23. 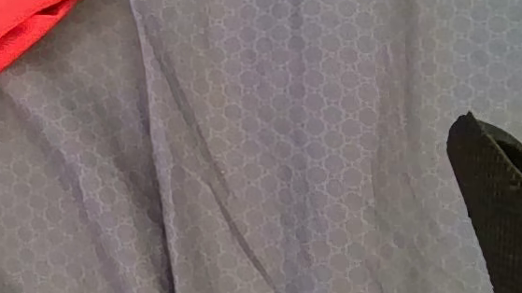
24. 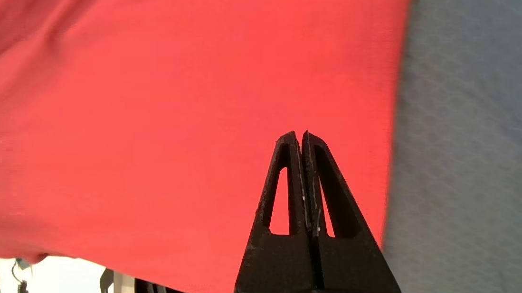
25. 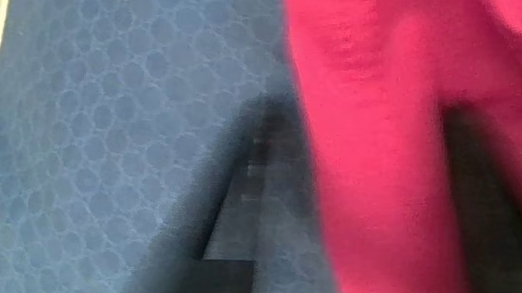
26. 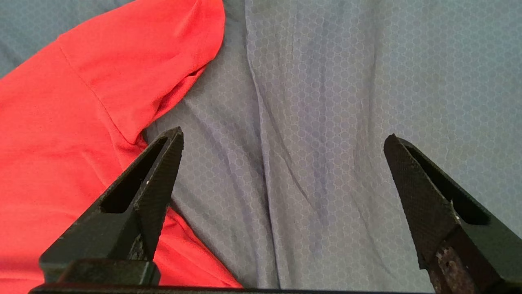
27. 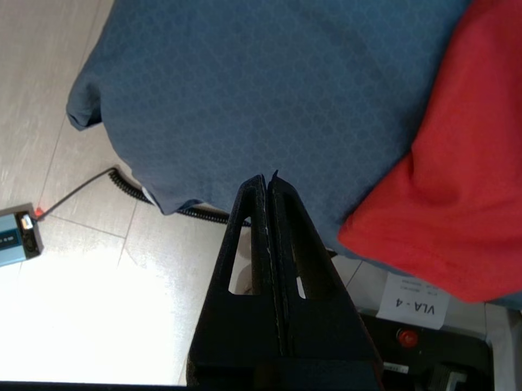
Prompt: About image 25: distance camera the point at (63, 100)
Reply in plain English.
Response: About 14.6 cm from the camera.

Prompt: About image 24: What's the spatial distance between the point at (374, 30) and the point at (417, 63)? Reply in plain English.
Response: My estimate is 2.9 cm.

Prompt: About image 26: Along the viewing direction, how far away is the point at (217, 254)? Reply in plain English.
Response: Depth: 23.3 cm.

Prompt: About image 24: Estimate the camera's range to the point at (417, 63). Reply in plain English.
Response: Maybe 16.2 cm.

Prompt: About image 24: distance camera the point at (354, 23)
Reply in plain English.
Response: Roughly 16.5 cm.

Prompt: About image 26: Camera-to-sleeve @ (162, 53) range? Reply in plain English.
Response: Its depth is about 22.6 cm.

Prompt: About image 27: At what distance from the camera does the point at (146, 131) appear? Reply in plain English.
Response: Somewhere near 23.1 cm.

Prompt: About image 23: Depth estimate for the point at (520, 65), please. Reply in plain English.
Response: It's roughly 22.5 cm from the lens.

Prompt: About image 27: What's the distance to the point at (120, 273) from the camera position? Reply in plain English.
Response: Estimated at 76.3 cm.

